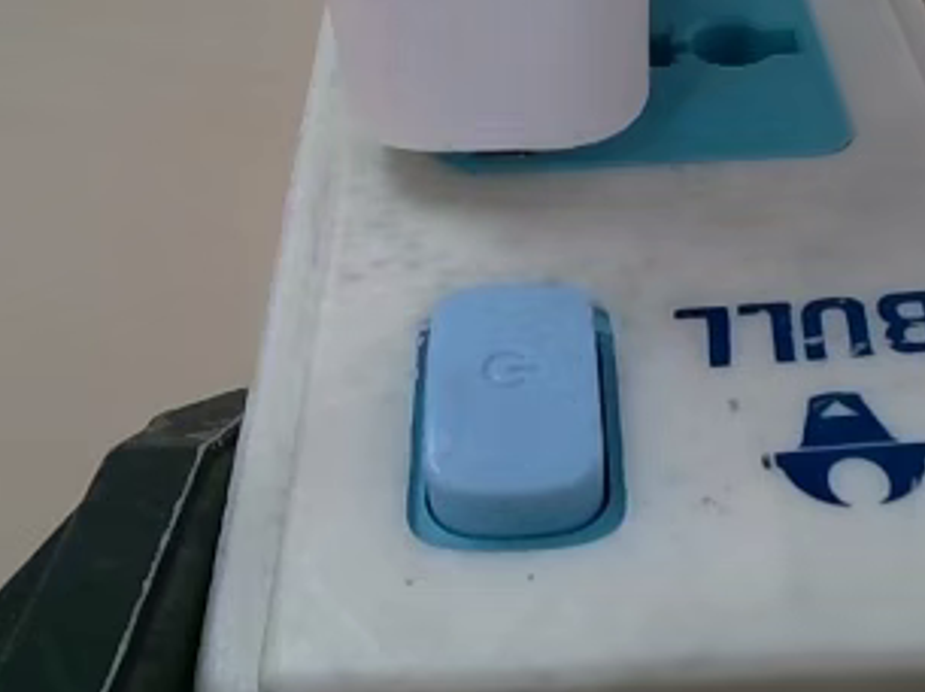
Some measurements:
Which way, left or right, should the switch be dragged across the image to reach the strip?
Right
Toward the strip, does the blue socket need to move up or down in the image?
Down
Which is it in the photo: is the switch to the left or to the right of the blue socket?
Left
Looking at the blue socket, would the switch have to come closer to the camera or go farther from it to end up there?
Farther
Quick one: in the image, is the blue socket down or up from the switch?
Up
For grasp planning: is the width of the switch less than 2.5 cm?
Yes
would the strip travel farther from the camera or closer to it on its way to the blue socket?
Farther
